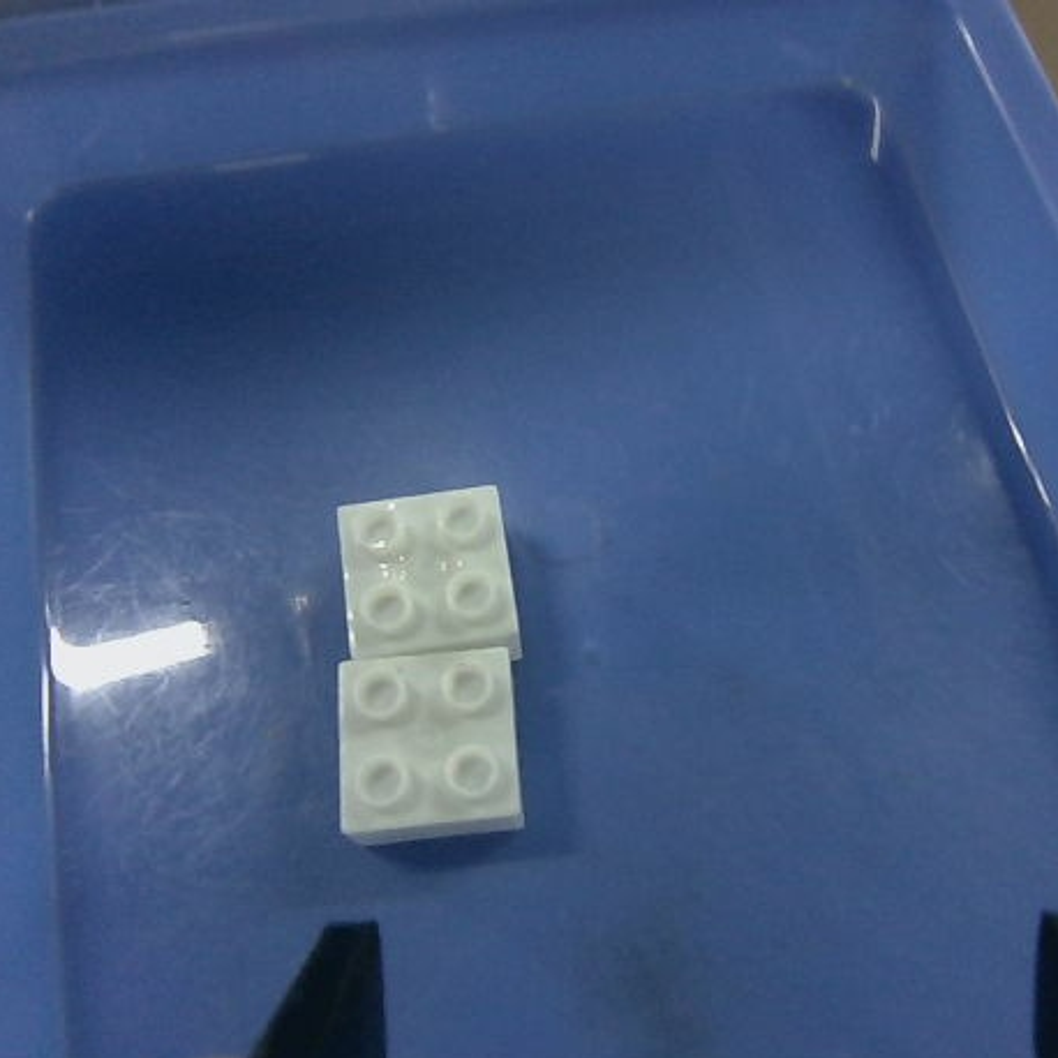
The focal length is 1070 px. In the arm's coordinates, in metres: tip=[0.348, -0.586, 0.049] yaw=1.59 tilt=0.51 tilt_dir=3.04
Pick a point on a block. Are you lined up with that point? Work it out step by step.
Block: at (430, 768)
Where the gripper would land: (673, 964)
Gap right in the picture ≈ -0.045 m
Gap up in the picture ≈ 0.034 m
Picture right, in the arm's axes = (cos(yaw), sin(yaw)) = (cos(1.59), sin(1.59)) = (-0.019, 1.000)
Picture up, in the arm's axes = (-sin(yaw), cos(yaw)) = (-1.000, -0.019)
Move = gap right * picture right + gap up * picture up = -0.045 * (-0.019, 1.000) + 0.034 * (-1.000, -0.019) = (-0.033, -0.046) m
Goal = tip + move = (0.348, -0.586) + (-0.033, -0.046) = (0.315, -0.632) m
Distance to move = sqrt((-0.033)^2 + (-0.046)^2) = 0.057 m
Lined up (within 0.02 m)? 0.057 >= 0.02, so no
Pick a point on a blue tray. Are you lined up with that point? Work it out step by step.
Blue tray: at (920, 641)
Where the gripper would land: (673, 964)
Gap right in the picture ≈ 0.055 m
Gap up in the picture ≈ 0.064 m
Picture right, in the arm's axes = (cos(yaw), sin(yaw)) = (cos(1.59), sin(1.59)) = (-0.019, 1.000)
Picture up, in the arm's axes = (-sin(yaw), cos(yaw)) = (-1.000, -0.019)
Move = gap right * picture right + gap up * picture up = 0.055 * (-0.019, 1.000) + 0.064 * (-1.000, -0.019) = (-0.065, 0.054) m
Goal = tip + move = (0.348, -0.586) + (-0.065, 0.054) = (0.283, -0.532) m
Distance to move = sqrt((-0.065)^2 + 0.054^2) = 0.085 m
Lined up (within 0.02 m)? 0.085 >= 0.02, so no
